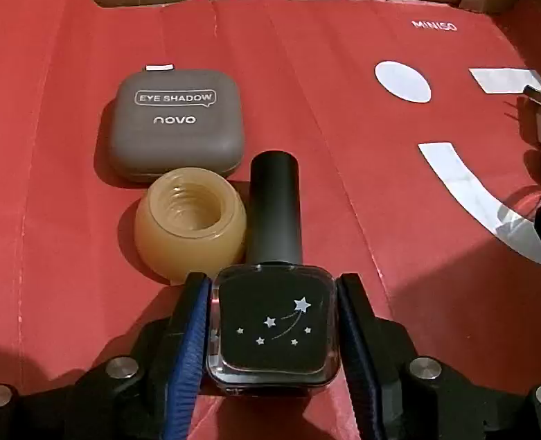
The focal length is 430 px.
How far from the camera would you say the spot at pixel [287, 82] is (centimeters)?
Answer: around 18.8 cm
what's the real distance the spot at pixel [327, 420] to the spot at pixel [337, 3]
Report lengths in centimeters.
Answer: around 22.3 cm
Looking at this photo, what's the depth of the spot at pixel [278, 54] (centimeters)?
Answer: around 19.8 cm
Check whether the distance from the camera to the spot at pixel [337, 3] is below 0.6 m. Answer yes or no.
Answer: yes
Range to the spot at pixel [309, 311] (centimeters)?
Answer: around 11.0 cm
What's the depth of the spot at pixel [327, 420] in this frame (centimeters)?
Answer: around 11.6 cm
